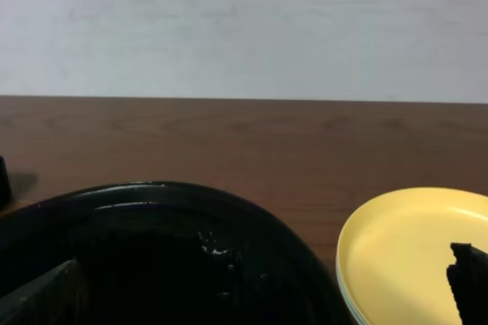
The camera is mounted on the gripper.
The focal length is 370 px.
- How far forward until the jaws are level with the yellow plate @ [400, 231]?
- 19.3 centimetres
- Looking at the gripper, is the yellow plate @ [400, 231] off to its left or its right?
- right
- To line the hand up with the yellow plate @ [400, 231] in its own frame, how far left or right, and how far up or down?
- 12.3 centimetres to the right, 12.8 centimetres down
